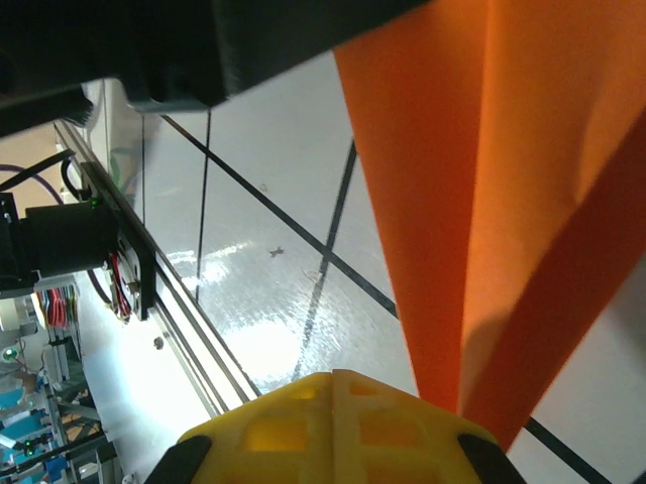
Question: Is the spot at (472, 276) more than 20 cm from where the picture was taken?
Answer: No.

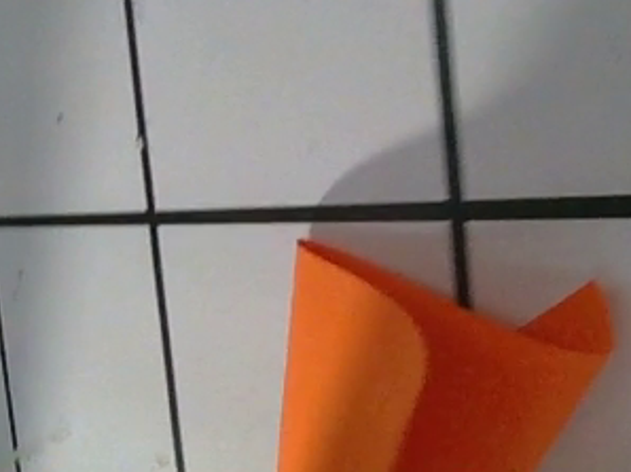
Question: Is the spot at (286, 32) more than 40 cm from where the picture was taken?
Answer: No.

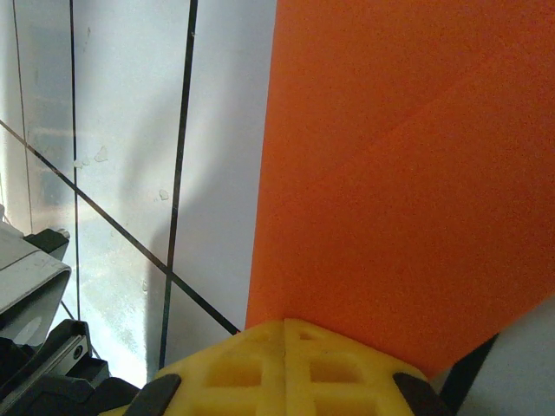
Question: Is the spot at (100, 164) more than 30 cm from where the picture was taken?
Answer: No.

